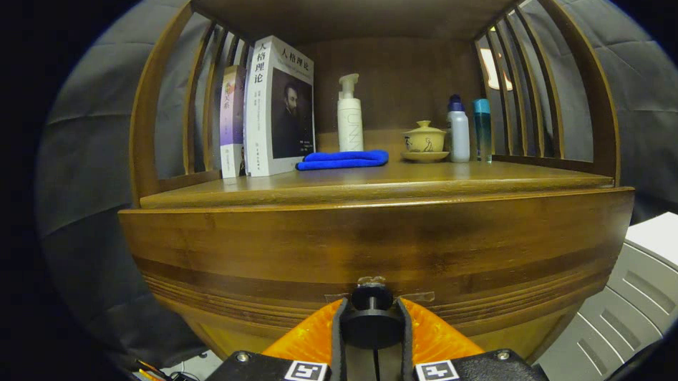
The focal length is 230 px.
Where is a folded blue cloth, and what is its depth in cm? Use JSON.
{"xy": [342, 160], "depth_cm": 35.2}
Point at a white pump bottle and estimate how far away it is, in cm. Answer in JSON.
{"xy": [349, 114], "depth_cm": 37.4}
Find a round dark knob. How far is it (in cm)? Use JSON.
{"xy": [371, 317], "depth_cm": 11.7}
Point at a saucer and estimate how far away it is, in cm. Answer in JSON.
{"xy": [425, 157], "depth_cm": 37.1}
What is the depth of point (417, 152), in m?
0.373
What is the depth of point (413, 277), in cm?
15.2
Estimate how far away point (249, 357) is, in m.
0.065
